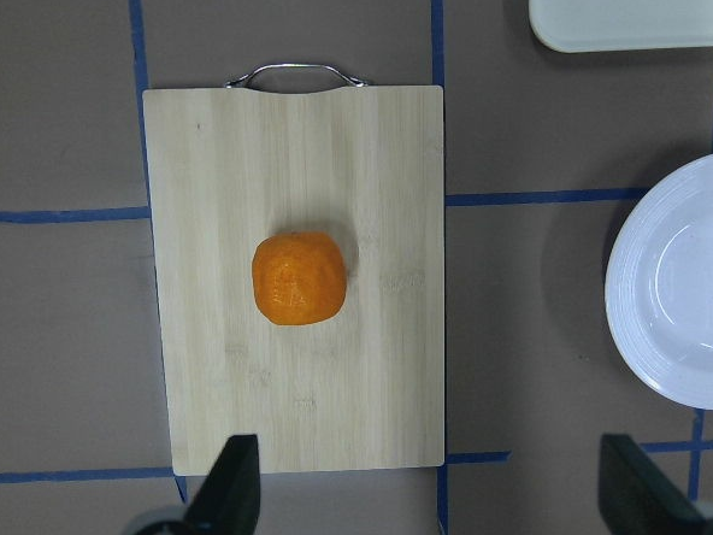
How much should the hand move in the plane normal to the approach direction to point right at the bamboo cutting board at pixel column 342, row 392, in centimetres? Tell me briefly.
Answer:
Move 4.9 centimetres to the left and 10.3 centimetres down.
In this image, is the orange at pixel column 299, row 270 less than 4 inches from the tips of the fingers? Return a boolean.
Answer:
false
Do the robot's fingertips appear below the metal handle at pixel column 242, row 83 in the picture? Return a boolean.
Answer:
True.
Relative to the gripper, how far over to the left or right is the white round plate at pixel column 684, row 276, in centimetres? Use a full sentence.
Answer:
To line the gripper up with the white round plate at pixel column 684, row 276, it needs to move 25.2 centimetres to the right.
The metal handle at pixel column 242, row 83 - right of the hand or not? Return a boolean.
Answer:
false
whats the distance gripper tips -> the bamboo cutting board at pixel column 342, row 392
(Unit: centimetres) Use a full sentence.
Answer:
Measured from the fingertips, the bamboo cutting board at pixel column 342, row 392 is 33.5 centimetres away.
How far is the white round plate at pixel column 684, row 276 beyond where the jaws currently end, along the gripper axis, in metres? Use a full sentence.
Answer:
Depth-wise, along the approach, the white round plate at pixel column 684, row 276 lies in front of the fingers by 0.334 metres.
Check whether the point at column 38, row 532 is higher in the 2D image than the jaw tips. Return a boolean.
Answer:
False.
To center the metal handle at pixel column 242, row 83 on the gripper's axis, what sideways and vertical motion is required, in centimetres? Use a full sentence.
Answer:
It's 12.7 centimetres to the left and 15.8 centimetres up in the gripper's frame.
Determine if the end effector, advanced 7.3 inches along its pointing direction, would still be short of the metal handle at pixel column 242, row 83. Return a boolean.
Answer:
true
